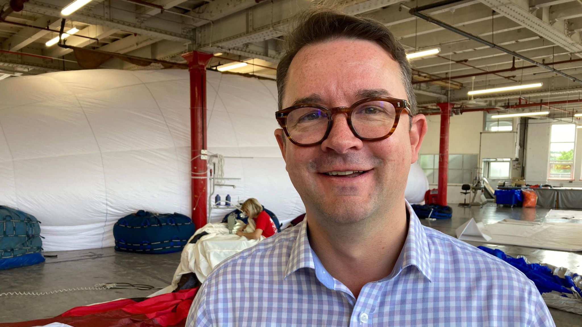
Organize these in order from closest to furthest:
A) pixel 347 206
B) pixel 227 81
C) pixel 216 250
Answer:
pixel 347 206
pixel 216 250
pixel 227 81

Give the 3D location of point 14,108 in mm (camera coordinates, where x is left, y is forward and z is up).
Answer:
(5695, 8852, 1127)

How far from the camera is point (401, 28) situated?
35.4 feet

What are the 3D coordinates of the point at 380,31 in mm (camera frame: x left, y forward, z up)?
(-234, 1124, 346)

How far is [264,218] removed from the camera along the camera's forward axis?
20.8 ft

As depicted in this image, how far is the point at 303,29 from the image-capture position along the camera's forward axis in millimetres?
1163

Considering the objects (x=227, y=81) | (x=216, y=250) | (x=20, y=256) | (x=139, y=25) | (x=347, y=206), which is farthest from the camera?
(x=227, y=81)

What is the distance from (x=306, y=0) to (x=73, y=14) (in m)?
4.47

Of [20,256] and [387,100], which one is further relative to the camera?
[20,256]

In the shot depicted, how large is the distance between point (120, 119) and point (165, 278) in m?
4.27

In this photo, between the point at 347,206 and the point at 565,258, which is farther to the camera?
the point at 565,258

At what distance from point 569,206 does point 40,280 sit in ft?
67.0

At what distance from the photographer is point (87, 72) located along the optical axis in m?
10.3

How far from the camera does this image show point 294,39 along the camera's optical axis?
1194 mm

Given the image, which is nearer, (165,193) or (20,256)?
(20,256)

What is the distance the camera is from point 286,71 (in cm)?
121

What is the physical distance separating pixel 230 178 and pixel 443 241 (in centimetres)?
882

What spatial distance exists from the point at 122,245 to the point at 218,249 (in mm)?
3957

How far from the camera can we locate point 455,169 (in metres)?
23.9

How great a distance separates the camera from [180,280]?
5699 mm

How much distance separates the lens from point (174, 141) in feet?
32.6

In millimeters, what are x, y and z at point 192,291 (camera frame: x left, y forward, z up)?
(1186, 5176, -1539)

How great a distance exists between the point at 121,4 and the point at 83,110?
2.41 m
